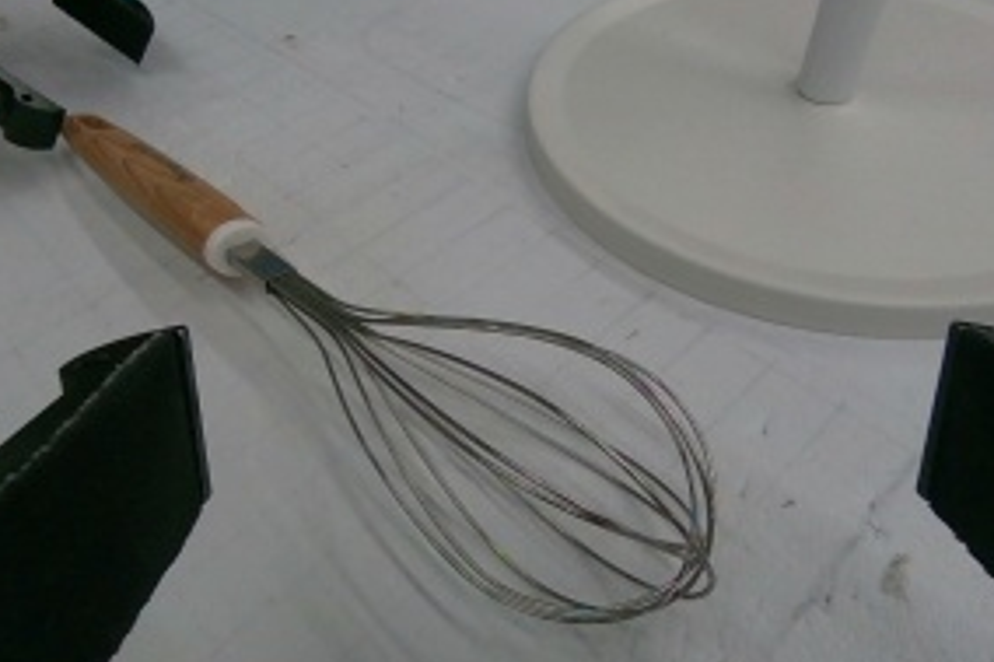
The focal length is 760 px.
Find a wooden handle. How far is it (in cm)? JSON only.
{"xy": [194, 211], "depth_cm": 21.8}
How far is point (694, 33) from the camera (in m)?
0.298
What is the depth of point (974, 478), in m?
0.086
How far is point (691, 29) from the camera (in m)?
0.300
